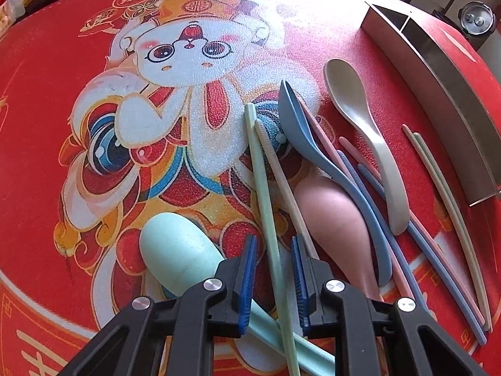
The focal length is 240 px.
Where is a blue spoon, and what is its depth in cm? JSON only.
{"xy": [297, 130], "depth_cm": 13.7}
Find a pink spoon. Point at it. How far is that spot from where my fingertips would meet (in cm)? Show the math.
Where the fingertips would meet: pixel (271, 241), depth ≈ 13.1 cm
Pink spoon: pixel (332, 208), depth ≈ 12.7 cm
Ahead = object depth - fingertip depth = 12.7 - 13.1 = -0.4 cm
Right of the fingertips ≈ 3.3 cm
Down from the fingertips ≈ -1.9 cm
Straight-line distance = sqrt(ahead^2 + right^2 + down^2) = sqrt((-0.4)^2 + 3.3^2 + (-1.9)^2) = 3.8 cm
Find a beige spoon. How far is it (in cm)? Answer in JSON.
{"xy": [362, 124], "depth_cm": 16.3}
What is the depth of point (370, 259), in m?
0.122
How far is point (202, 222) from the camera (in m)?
0.130
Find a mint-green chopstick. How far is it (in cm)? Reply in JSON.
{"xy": [260, 170], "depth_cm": 14.6}
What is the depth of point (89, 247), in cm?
10.9
